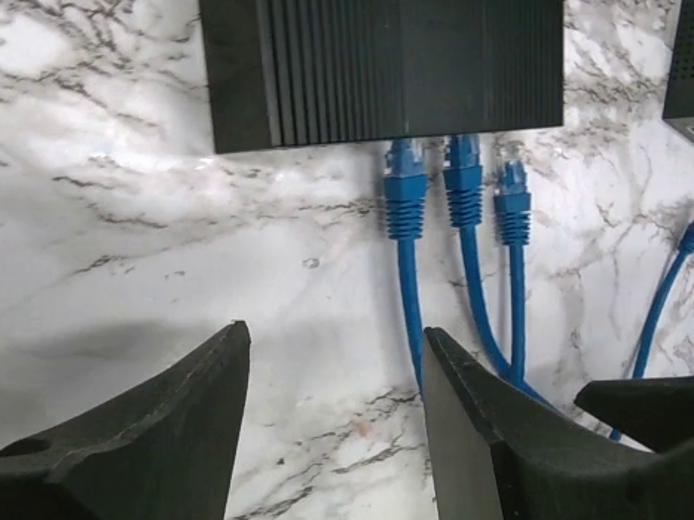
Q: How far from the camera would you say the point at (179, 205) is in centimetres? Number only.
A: 15.9
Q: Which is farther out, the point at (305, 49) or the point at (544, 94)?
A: point at (544, 94)
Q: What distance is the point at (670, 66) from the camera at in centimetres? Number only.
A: 35.2
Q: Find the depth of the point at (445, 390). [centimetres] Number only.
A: 10.4
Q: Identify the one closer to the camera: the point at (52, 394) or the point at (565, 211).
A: point at (52, 394)
